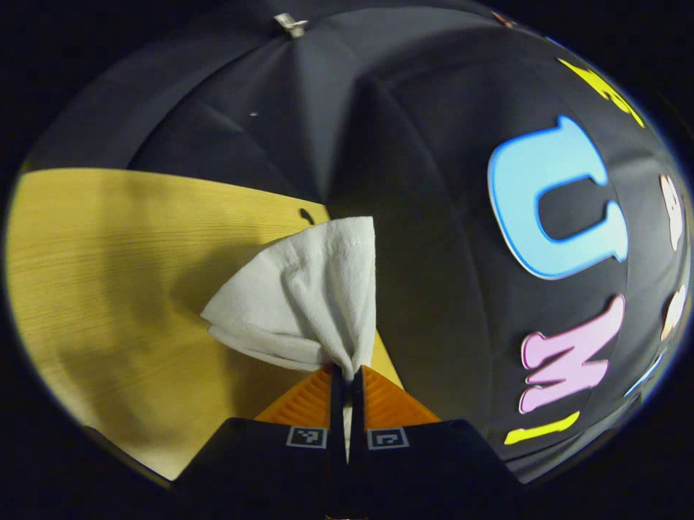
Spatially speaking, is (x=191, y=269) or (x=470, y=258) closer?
(x=191, y=269)

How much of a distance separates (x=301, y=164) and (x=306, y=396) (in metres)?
0.530

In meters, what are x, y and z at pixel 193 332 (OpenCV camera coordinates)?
(-0.145, 0.077, 0.173)

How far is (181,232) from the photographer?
202 mm

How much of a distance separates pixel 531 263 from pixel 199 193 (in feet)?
1.649

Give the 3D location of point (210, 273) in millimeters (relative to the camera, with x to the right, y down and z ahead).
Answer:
(-149, 16, 222)

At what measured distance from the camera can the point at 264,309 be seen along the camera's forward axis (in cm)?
11.9

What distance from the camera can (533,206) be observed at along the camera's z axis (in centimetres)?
26.2

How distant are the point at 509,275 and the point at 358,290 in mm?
342

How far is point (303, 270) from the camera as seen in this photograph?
0.403 ft

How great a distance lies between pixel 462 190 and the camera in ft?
1.132

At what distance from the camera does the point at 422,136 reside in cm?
35.3

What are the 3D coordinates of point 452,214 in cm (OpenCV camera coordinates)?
(18.7, -9.3, 37.1)

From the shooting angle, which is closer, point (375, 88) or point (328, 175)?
point (375, 88)

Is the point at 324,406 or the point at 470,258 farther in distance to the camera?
the point at 470,258

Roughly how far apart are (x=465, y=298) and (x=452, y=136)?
340mm

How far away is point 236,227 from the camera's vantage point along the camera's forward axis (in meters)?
0.289

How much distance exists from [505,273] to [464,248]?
3.60 inches

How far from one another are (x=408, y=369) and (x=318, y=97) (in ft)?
2.558

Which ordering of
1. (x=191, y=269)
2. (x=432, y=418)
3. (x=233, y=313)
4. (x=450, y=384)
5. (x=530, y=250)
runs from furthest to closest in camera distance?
1. (x=450, y=384)
2. (x=530, y=250)
3. (x=191, y=269)
4. (x=233, y=313)
5. (x=432, y=418)

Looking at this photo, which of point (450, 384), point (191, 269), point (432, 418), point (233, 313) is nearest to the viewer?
point (432, 418)

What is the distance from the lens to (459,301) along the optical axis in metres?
0.407

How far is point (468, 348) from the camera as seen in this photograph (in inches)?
16.26
